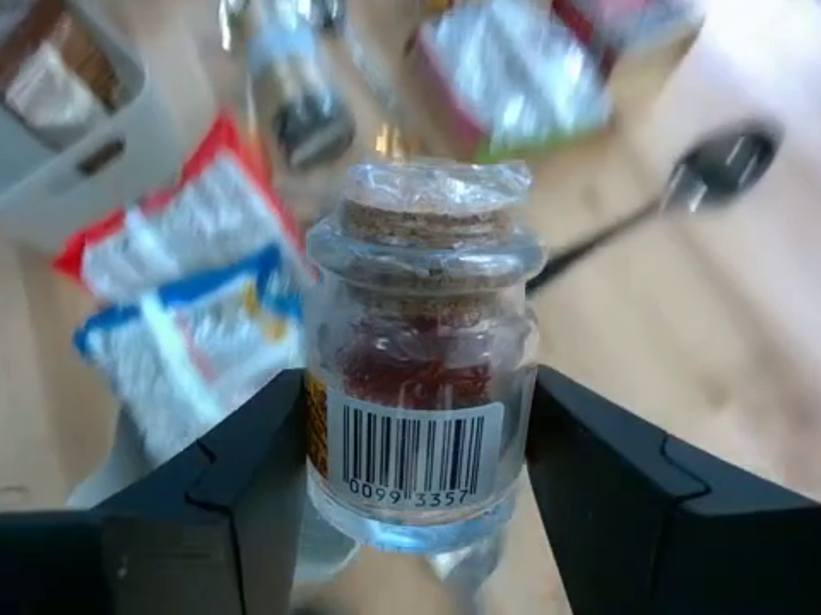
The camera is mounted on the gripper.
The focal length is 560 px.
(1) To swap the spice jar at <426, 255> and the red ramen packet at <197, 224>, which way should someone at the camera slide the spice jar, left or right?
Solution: Left.
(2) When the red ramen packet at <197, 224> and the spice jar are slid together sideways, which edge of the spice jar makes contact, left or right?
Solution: Left.
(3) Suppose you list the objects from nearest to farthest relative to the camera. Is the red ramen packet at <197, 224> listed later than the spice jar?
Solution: Yes.
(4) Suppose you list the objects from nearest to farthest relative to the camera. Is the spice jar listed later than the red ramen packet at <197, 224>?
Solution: No.
